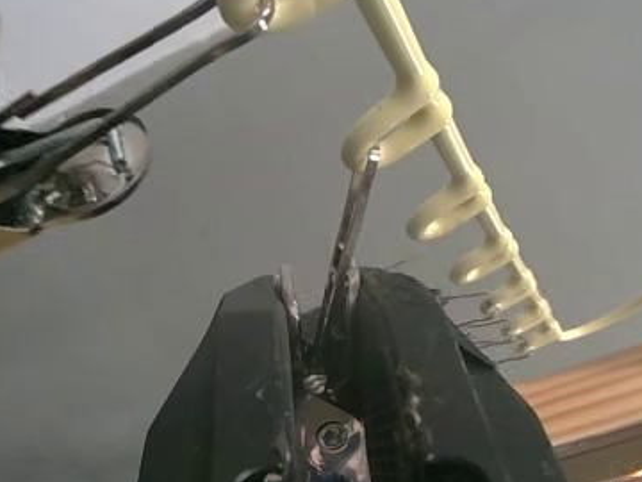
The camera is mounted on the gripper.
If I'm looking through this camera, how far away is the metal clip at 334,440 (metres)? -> 0.10 m
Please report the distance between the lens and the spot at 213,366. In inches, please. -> 3 in
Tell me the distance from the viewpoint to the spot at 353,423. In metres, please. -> 0.10 m
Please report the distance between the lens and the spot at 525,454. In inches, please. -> 3 in
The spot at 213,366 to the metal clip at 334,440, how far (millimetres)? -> 31 mm
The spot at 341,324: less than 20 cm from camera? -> Yes
